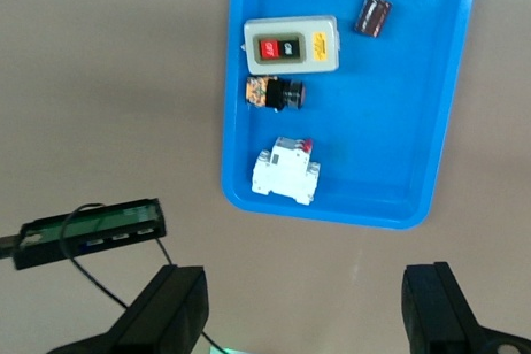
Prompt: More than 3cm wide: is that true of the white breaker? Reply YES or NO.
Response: YES

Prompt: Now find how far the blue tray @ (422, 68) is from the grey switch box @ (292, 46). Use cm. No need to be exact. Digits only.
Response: 16

